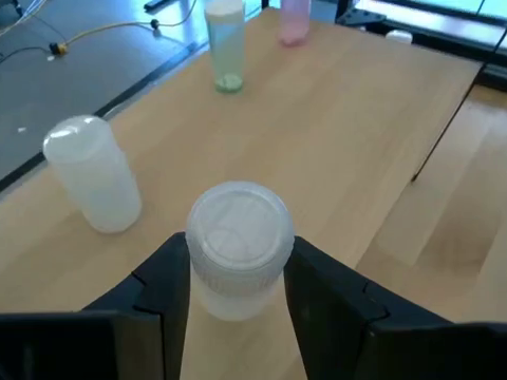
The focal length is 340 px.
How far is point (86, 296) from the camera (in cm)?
17.5
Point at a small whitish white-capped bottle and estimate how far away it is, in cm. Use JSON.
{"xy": [239, 248], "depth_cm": 9.5}
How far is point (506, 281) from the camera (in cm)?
30.3
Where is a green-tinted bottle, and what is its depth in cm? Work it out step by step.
Location: (225, 48)
Edges: (210, 46), (244, 46)
Size in pixels = 244 - 210 = 34 px
Physical size ≈ 2.4 cm
Distance from the camera = focal length * physical size / size in pixels = 340 * 2.4 / 34 = 24.0 cm
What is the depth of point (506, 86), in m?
0.45
